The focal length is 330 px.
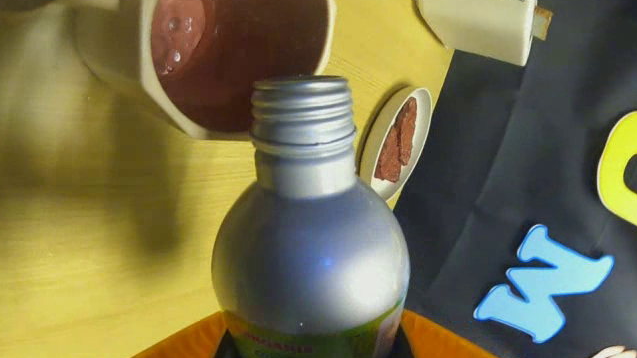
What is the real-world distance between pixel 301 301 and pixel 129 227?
210 millimetres

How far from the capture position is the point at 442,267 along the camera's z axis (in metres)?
0.759

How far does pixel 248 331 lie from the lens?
90mm

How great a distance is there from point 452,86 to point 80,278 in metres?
0.805

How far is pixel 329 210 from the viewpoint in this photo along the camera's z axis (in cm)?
8.6

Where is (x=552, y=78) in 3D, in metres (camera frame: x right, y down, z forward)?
(0.553, -0.275, 0.596)

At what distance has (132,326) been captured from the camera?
25.7 cm

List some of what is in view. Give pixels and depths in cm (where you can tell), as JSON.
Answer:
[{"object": "cream toaster", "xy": [480, 7], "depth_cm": 37.8}, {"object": "small white plate", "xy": [418, 113]}, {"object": "wooden table", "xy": [2, 189]}, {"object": "cream mug", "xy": [232, 31]}, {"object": "silver bottle", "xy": [310, 249], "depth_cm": 8.1}]

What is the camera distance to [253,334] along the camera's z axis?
0.293 feet

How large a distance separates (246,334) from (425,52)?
584 millimetres

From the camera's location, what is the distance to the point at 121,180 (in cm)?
21.3

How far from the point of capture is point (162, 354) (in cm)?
9.3

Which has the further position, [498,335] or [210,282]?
[498,335]

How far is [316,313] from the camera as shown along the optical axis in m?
0.081

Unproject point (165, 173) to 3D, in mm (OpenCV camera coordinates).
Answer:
(-122, -5, 243)

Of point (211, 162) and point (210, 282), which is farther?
point (210, 282)

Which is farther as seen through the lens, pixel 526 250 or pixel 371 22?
pixel 526 250

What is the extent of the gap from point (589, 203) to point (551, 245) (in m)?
0.151
